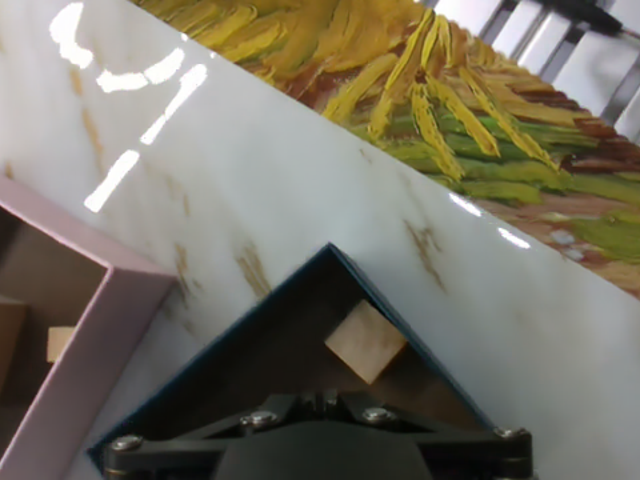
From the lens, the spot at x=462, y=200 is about 0.33 meters away.
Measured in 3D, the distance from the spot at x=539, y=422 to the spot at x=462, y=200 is 0.12 meters.
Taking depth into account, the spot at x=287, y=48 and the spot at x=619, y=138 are 0.19 meters apart.
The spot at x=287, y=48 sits 0.36 meters from the camera.
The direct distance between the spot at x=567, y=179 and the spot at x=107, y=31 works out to 0.29 meters.
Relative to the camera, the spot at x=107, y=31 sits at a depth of 0.37 meters.
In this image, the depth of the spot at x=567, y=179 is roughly 0.32 meters.
